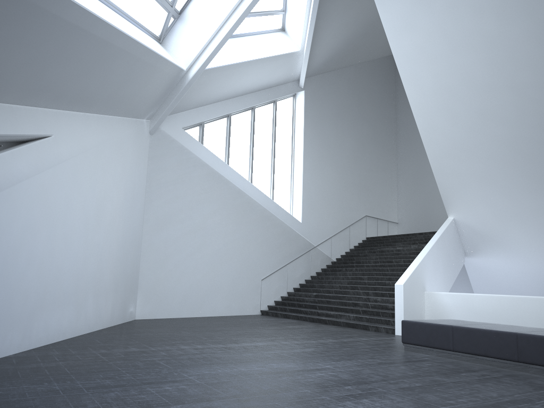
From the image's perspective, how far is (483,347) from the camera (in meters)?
7.64

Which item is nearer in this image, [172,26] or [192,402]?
[192,402]

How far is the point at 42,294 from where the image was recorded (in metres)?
7.98

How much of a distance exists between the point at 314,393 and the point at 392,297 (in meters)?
9.88

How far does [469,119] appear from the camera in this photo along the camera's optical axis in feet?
42.2

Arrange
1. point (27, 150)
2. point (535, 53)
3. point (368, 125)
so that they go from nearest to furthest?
1. point (27, 150)
2. point (535, 53)
3. point (368, 125)

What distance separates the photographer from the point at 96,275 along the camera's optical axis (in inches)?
412

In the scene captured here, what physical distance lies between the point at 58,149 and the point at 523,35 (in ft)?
31.7

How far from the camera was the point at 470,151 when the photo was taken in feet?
45.1

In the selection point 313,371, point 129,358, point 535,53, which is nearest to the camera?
point 313,371

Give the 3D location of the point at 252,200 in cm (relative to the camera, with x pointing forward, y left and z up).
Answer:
(1769, 73, 13)

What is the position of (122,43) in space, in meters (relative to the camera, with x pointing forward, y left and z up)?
(8.65, 2.74, 2.95)

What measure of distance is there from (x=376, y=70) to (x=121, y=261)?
18838 mm

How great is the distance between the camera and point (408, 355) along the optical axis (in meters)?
8.37

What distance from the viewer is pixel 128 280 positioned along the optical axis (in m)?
12.9

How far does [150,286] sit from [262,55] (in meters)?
8.48

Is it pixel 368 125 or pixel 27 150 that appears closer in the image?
pixel 27 150

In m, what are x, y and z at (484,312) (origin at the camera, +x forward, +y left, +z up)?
(11.79, -5.33, -2.71)

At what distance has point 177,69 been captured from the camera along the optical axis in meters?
12.5

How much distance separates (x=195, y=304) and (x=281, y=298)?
13.8ft

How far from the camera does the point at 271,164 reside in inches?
769

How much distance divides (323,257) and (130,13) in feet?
43.6

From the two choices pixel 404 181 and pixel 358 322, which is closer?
pixel 358 322
